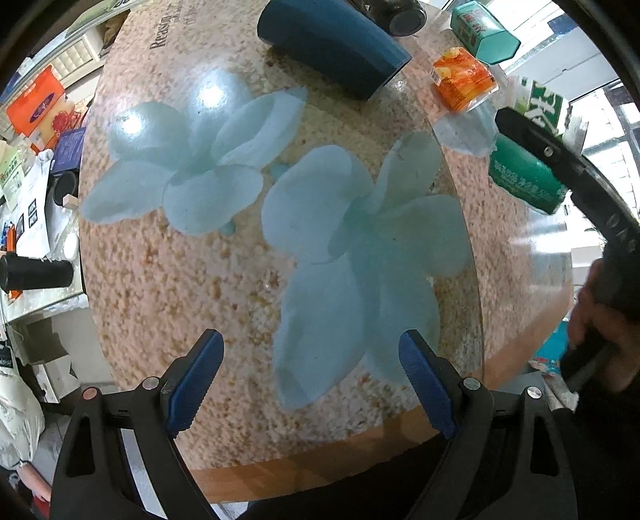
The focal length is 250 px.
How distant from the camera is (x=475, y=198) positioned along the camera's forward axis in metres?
0.20

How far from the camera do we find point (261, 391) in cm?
15.5

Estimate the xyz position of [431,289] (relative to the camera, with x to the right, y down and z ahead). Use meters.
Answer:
(0.095, 0.020, 0.184)

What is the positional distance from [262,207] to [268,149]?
4.5 cm

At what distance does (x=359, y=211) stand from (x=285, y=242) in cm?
5.8

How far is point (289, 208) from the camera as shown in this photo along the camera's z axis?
0.16 m

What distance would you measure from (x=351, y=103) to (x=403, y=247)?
13.1 cm

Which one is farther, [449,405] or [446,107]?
[446,107]

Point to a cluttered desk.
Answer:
(36,168)

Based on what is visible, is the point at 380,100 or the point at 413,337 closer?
the point at 413,337

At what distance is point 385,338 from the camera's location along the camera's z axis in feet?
0.57

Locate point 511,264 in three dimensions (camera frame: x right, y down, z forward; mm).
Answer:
(219, -2, 210)

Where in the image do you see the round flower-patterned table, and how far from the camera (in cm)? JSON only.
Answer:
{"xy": [199, 280], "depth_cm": 15.0}

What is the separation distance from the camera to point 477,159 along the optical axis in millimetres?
206

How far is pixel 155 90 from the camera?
0.465ft

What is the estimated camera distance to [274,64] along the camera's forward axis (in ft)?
0.54

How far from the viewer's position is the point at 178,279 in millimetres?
147

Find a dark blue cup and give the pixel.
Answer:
(336,44)

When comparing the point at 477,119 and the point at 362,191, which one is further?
the point at 477,119

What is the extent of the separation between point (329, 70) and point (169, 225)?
172mm
